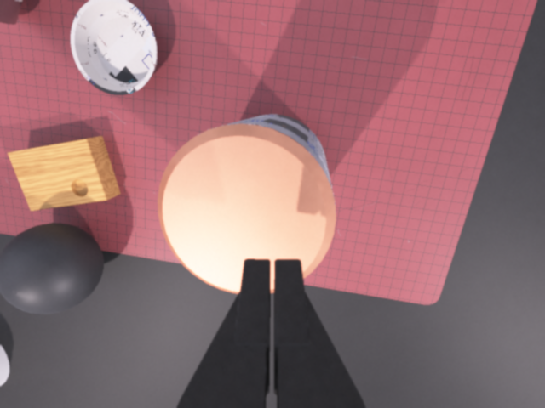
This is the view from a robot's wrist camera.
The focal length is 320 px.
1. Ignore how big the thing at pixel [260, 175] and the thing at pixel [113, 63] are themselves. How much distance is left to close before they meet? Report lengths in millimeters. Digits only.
62
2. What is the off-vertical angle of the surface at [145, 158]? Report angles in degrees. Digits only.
90
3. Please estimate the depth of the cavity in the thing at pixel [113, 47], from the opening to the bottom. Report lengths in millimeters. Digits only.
14
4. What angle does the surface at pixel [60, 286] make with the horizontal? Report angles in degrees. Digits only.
49
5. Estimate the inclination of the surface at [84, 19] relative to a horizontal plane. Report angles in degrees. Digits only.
68
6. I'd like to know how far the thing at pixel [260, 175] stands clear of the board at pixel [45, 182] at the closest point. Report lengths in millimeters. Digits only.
87
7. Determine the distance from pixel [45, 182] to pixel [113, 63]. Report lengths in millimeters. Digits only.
101
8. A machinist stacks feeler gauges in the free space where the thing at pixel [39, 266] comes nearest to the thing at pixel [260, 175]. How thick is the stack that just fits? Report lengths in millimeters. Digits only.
108
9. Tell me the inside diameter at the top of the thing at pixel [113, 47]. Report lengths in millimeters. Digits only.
52
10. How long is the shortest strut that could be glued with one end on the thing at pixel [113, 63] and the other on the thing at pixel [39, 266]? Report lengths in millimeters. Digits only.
102
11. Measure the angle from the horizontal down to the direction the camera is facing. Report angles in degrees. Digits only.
71
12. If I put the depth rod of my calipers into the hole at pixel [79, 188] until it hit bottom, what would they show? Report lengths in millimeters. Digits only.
4
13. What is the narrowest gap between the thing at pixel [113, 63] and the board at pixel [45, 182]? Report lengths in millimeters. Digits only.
35
